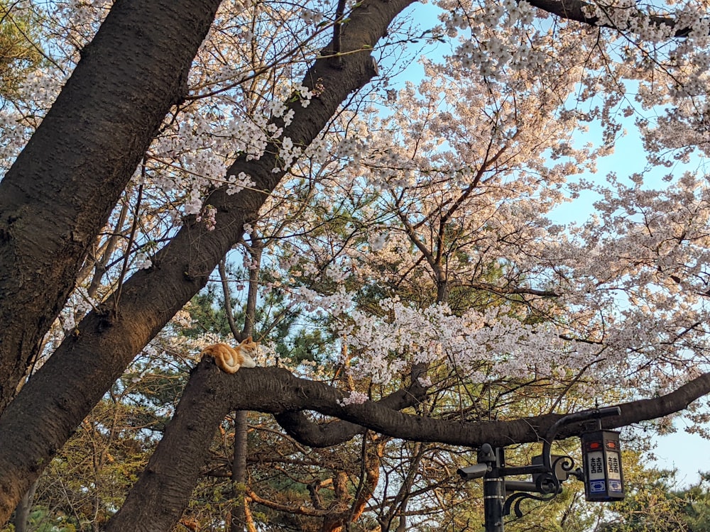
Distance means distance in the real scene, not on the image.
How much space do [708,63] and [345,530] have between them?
16.3 ft

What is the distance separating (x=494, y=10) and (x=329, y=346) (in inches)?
257

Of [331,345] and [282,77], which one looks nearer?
[282,77]

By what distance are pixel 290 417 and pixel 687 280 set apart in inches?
137

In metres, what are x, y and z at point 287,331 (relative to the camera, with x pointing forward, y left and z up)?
(9.05, 1.01, -0.98)

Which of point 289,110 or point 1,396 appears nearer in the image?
point 1,396

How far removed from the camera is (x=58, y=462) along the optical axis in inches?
247

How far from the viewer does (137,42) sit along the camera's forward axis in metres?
1.62

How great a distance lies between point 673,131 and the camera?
15.3ft

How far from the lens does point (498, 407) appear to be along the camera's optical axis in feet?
18.4

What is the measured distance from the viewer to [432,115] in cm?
712

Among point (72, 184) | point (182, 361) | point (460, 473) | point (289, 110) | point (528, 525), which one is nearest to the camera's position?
point (72, 184)

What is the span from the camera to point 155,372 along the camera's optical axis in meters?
7.71

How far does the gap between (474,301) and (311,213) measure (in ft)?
8.91

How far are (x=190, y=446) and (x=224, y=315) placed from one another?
6.59 m

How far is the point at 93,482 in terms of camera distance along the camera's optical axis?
20.6ft

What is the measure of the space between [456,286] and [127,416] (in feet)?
14.3

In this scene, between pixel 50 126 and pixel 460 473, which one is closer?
pixel 50 126

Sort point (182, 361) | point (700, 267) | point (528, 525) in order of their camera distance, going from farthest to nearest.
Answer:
point (528, 525), point (182, 361), point (700, 267)

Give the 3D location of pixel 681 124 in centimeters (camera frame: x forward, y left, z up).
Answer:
(462, -250, 108)

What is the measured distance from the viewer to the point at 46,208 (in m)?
1.45

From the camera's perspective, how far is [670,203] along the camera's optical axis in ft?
18.0

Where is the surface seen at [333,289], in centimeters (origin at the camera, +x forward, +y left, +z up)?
(516, 18, -20)
